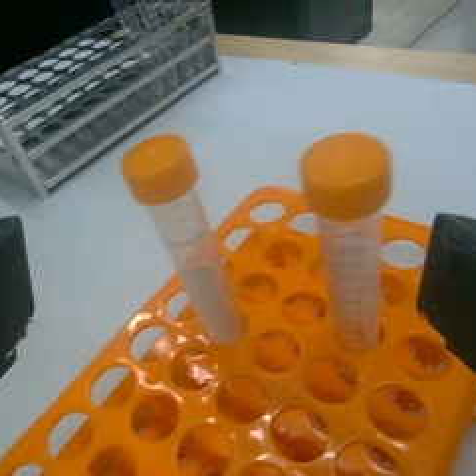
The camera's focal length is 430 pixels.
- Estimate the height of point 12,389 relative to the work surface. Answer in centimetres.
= 0.0
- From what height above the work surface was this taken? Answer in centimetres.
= 19.3
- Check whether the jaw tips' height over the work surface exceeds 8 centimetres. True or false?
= true
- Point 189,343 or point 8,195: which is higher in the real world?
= point 189,343
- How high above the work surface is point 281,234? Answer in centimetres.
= 4.9
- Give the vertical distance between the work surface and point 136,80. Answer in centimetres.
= 4.2
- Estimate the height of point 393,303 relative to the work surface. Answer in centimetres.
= 4.7
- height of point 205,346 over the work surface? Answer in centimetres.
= 4.9
